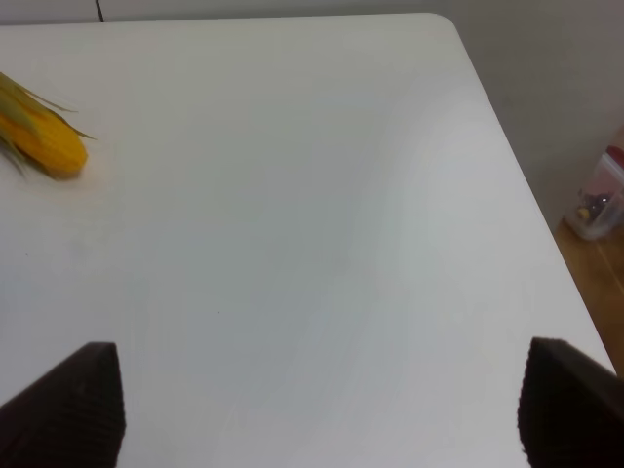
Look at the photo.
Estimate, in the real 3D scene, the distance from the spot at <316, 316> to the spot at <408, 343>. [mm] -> Approx. 71mm.
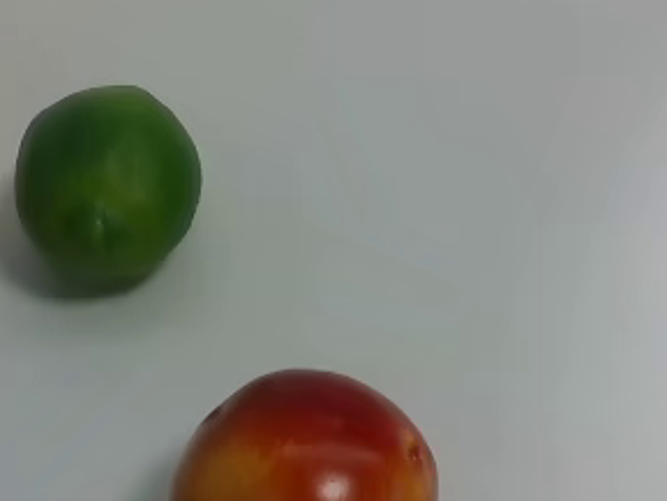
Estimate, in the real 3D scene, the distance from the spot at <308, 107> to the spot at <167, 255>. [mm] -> Approx. 118mm.
